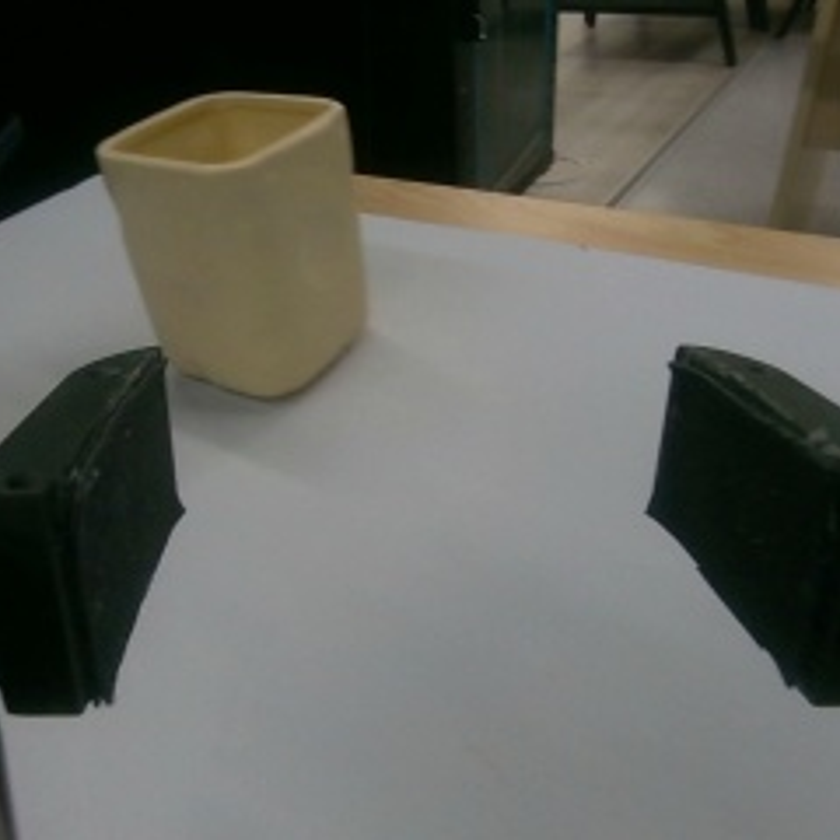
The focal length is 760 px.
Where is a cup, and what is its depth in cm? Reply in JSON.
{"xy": [225, 173], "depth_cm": 27.4}
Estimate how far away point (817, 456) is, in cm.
7.4
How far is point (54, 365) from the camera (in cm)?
39.5
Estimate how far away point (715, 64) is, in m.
2.968
